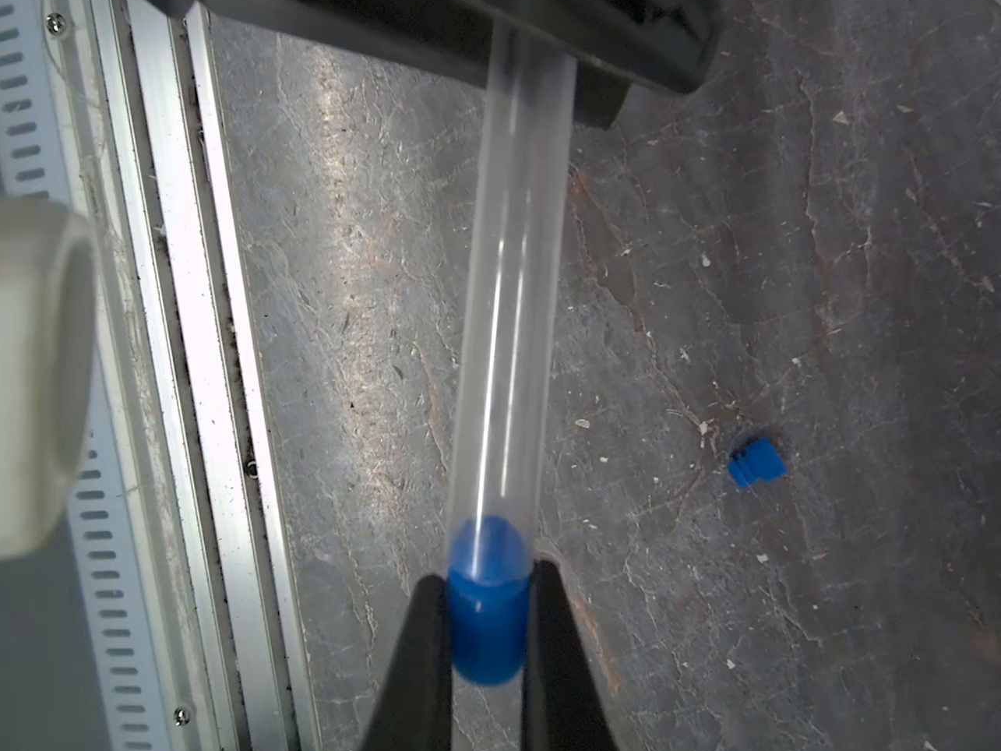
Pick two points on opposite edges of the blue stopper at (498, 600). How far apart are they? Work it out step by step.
Physical size ≈ 1.3 cm
Endpoints: (447, 599), (528, 602)
Apparent size = √((528 - 447)² + (602 - 599)²) = 81 px
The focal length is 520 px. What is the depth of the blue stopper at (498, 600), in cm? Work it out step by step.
Depth = focal length × physical size / apparent size = 520 × 1.3 / 81 = 8.3 cm
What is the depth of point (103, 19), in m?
0.260
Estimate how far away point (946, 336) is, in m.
0.225
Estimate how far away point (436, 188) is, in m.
0.247
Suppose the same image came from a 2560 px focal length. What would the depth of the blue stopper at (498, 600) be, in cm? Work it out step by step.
Depth = focal length × physical size / apparent size = 2560 × 1.3 / 81 = 41.1 cm
